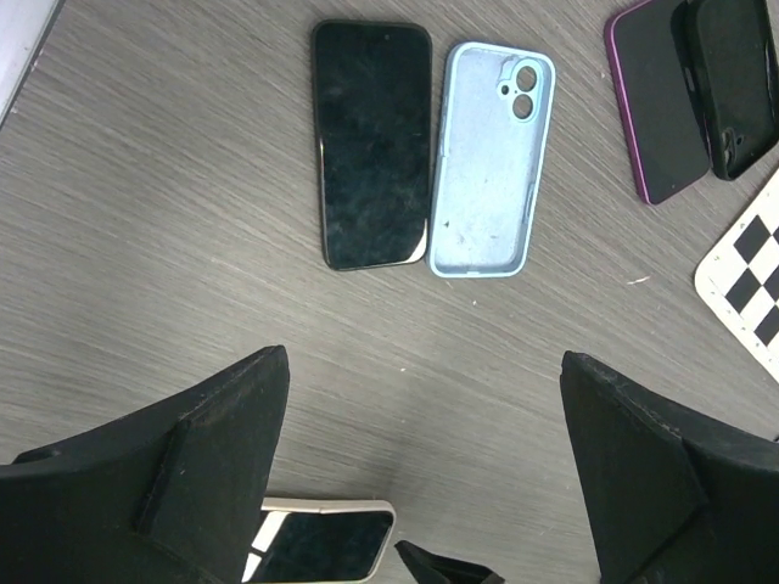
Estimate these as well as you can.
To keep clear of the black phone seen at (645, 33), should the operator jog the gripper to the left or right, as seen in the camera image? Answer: left
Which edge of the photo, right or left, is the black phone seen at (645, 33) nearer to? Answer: right
